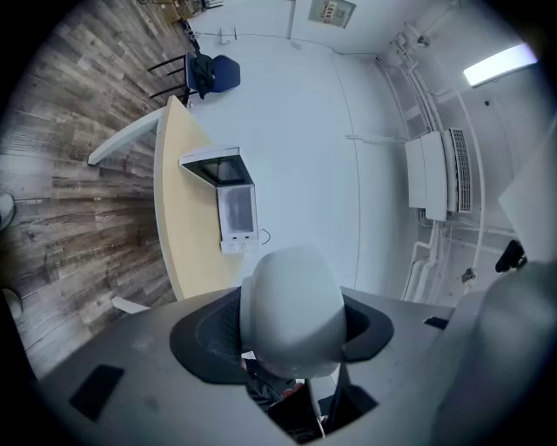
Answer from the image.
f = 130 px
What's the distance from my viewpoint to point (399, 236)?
Approximately 1.53 m.
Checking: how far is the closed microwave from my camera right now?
Not in view.
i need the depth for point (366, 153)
Approximately 1.31 m.
